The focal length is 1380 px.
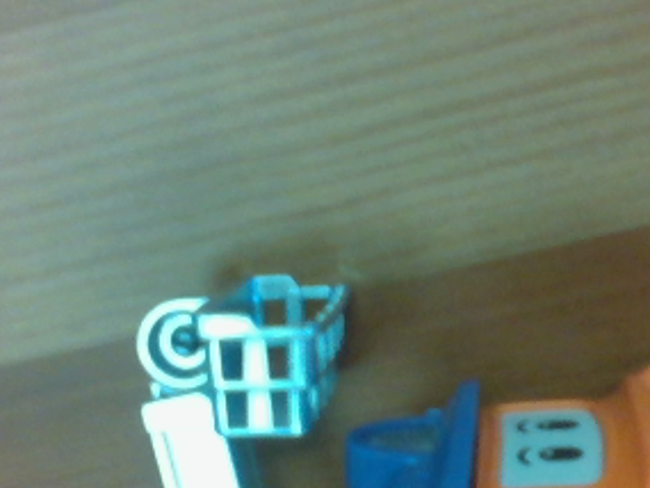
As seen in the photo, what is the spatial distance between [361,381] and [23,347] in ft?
0.161

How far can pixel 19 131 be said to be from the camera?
0.640 ft

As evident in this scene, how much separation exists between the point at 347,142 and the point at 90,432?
0.057m

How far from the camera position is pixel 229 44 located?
19.1cm

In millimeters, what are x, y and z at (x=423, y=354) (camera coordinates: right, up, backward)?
(14, -16, -197)

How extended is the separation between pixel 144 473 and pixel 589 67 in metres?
0.086

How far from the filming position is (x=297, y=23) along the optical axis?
0.624 ft

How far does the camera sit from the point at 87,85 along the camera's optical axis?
19.4 cm

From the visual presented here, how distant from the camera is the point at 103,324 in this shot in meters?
0.199

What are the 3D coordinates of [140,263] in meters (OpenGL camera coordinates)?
(-0.026, -0.003, -0.197)

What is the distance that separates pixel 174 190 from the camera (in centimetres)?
19.5

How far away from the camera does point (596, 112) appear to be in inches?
7.46

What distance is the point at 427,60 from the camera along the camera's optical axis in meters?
0.190

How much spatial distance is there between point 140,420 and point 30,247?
0.097 feet

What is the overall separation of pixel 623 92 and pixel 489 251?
28 mm

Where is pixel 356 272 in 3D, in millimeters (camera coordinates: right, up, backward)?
(5, -4, -196)

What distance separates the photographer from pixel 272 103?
19.2 centimetres
